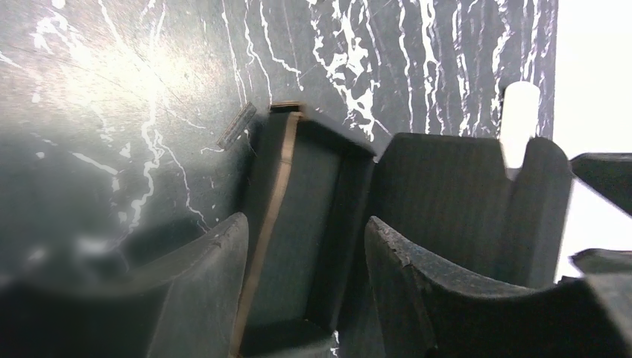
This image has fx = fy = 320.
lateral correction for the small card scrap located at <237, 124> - left 3.8 cm
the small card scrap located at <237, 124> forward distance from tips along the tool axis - 5.4 cm
